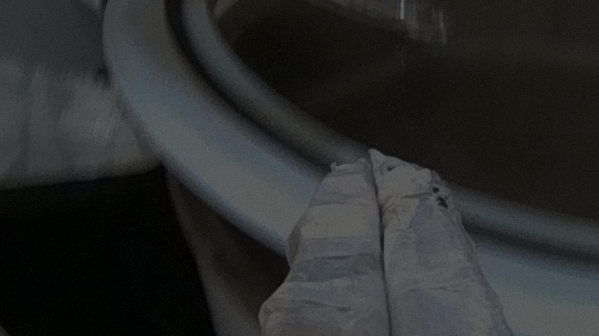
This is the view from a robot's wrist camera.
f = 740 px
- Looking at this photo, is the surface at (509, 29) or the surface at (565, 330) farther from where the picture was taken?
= surface at (509, 29)
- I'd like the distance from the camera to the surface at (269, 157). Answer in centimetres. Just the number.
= 18.7
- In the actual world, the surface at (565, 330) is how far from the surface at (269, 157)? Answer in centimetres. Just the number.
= 8.2
